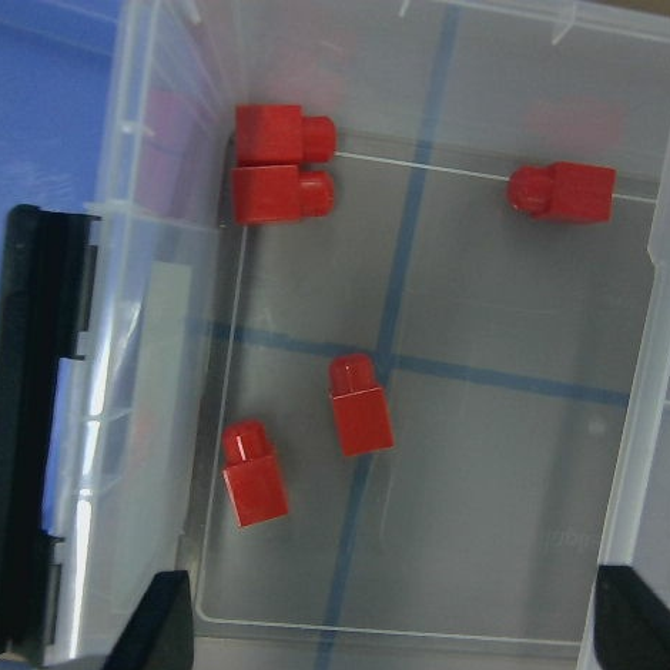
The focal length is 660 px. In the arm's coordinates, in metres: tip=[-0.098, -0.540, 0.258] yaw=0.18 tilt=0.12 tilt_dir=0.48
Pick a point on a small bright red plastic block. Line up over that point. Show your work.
Small bright red plastic block: pixel (357, 395)
Where the gripper would land: (313, 404)
Error right in the image ≈ 0.023 m
Error up in the image ≈ 0.011 m
Image right, in the arm's axes = (cos(yaw), sin(yaw)) = (cos(0.18), sin(0.18)) = (0.984, 0.179)
Image up, in the arm's axes = (-sin(yaw), cos(yaw)) = (-0.179, 0.984)
Move = error right * image right + error up * image up = 0.023 * (0.984, 0.179) + 0.011 * (-0.179, 0.984) = (0.021, 0.015) m
Target = tip + move = (-0.098, -0.540) + (0.021, 0.015) = (-0.077, -0.525) m
Distance to move = sqrt(0.021^2 + 0.015^2) = 0.026 m
Lined up to begin with (within 0.02 m)? 0.026 >= 0.02, so no
